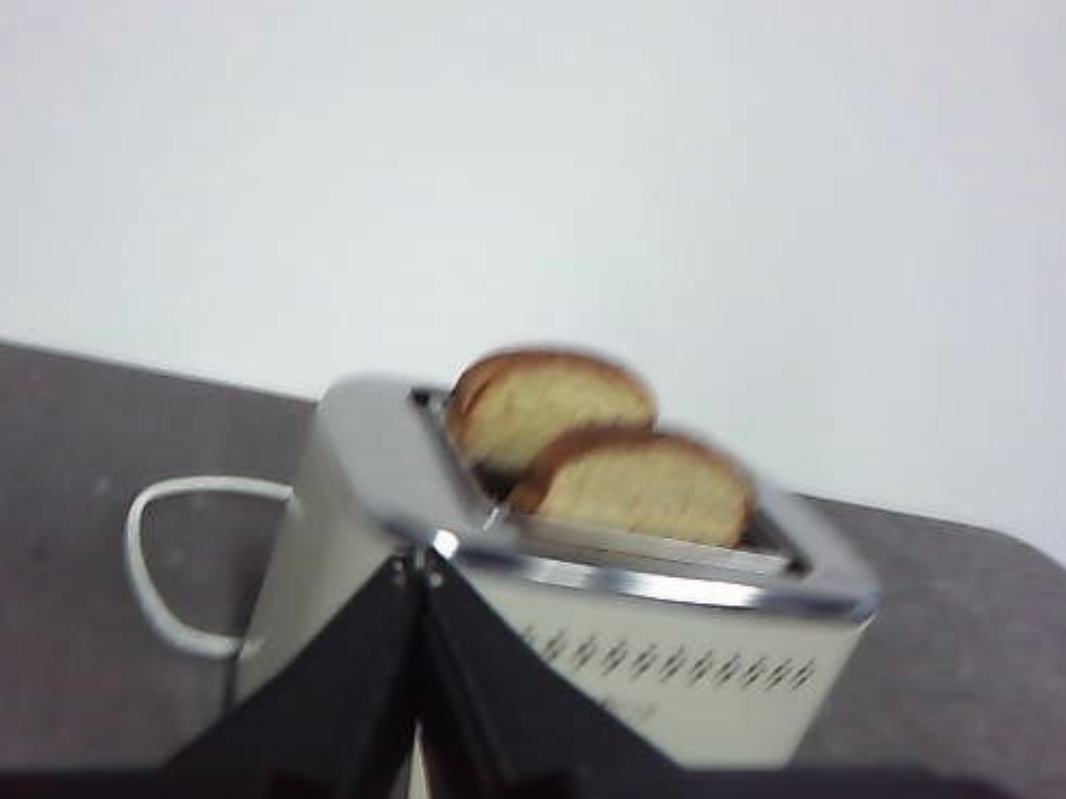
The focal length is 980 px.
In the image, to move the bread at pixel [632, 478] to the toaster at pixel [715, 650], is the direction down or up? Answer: down
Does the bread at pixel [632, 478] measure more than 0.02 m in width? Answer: yes
